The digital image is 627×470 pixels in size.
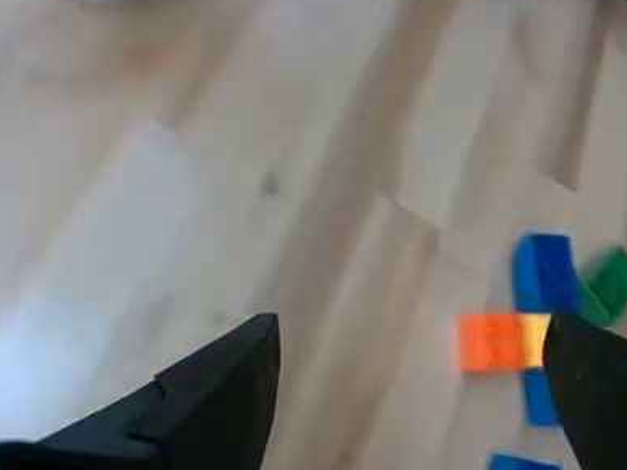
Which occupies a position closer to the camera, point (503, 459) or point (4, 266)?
point (4, 266)

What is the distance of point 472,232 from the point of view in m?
0.315

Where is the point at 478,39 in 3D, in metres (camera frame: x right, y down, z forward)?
(0.116, -0.137, 0.361)

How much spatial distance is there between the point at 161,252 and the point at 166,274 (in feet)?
0.036

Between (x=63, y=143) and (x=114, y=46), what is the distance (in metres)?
0.058

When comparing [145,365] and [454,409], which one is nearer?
[145,365]

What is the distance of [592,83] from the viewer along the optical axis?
1.280ft

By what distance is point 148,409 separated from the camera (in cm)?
6.7

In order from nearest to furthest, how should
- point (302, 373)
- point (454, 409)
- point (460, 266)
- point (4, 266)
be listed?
point (4, 266)
point (302, 373)
point (454, 409)
point (460, 266)

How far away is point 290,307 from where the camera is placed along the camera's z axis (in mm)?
266

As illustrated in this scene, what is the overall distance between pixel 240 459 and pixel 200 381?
0.056 ft

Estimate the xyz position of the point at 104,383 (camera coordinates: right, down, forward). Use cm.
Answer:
(-8.9, 6.3, 23.0)

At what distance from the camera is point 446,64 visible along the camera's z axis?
34.5cm

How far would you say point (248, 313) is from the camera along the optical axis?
0.259 m

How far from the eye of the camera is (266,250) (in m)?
0.270

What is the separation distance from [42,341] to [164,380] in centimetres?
17.9

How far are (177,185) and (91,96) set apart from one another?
0.058 m

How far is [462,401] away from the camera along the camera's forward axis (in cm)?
28.3

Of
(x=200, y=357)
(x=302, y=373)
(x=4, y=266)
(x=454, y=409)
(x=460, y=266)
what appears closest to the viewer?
(x=200, y=357)

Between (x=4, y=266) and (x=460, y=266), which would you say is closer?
(x=4, y=266)

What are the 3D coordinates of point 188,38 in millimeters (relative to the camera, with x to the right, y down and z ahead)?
(-65, -105, 288)

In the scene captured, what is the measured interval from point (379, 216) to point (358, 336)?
0.069 meters

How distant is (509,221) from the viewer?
12.89 inches
